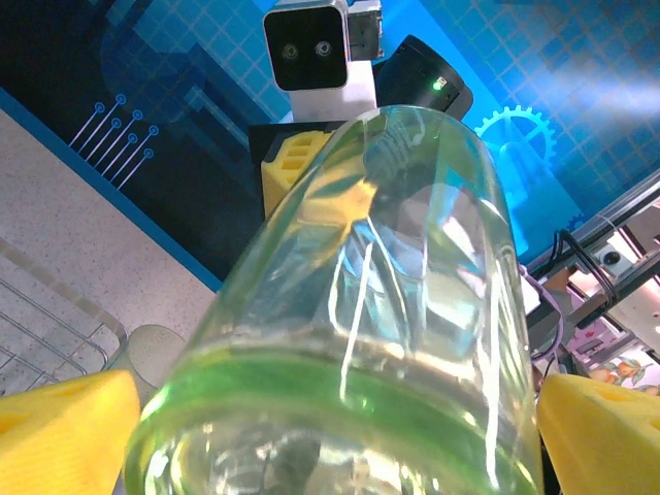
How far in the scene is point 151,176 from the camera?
74.0 centimetres

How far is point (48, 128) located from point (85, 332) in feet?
1.455

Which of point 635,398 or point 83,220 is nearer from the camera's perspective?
point 635,398

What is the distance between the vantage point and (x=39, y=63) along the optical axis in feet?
2.228

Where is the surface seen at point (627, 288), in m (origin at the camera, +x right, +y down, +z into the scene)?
(0.429, 0.060, 0.573)

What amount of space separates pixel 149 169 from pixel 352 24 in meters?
0.634

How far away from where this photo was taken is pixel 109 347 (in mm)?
500

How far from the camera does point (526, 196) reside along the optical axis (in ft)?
2.390

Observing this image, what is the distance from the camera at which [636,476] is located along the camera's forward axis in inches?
2.51

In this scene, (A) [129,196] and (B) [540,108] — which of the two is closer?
(B) [540,108]

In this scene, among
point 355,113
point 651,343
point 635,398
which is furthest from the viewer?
point 651,343

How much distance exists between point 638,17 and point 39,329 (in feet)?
3.075

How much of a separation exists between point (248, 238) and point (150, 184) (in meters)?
0.207

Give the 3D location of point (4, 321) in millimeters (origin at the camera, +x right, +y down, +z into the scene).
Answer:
(-346, 79, 422)

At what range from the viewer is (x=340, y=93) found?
0.745 ft

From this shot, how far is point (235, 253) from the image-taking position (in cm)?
78.9

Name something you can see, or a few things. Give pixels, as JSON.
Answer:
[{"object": "cup", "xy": [351, 309]}]

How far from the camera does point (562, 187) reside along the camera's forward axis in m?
0.720
